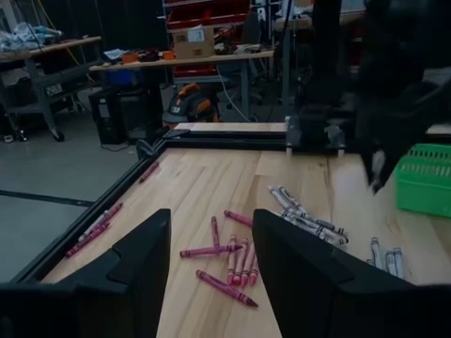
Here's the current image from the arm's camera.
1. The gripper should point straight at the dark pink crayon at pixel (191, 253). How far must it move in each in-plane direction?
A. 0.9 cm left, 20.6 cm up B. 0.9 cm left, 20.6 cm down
B.
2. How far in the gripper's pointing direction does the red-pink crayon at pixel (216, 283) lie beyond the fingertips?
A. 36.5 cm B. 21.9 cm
B.
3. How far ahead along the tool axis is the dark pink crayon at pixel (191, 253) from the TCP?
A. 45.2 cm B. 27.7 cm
B.
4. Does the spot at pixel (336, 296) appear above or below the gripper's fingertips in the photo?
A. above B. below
B.
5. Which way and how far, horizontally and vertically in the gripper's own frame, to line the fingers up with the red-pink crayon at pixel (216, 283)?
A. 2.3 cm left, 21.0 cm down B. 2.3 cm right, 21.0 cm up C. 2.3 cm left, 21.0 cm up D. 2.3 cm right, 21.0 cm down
D.
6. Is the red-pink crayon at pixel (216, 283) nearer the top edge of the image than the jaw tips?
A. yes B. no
B.
